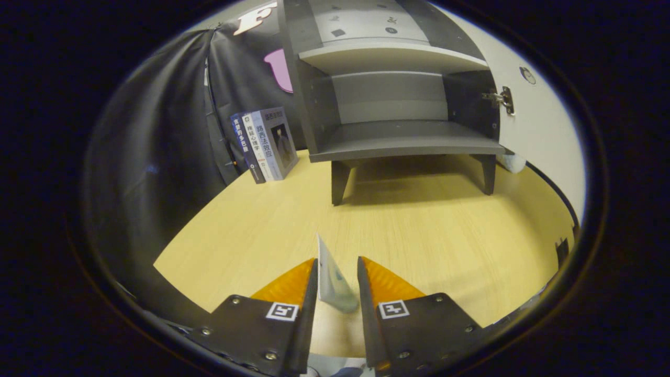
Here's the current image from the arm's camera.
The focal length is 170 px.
Q1. Camera-to-wooden table at (429, 235) range?
A1. About 8.6 in

Q2. Is the camera more than 30 in away from point (435, 197)?
A2. No

Q3. what depth is the dark grey cabinet at (361, 78) at
A3. About 14.1 in

Q4. Give me the range from the camera to point (274, 253).
A4. About 9.6 in

Q5. From where the camera sits, does point (447, 240) lie nearer than point (422, 138)?
A5. Yes

Q6. distance from camera to point (334, 136)?
A6. About 12.7 in

Q7. Judging by depth only, is point (382, 72) nearer to the viewer than point (430, 213)?
A7. No

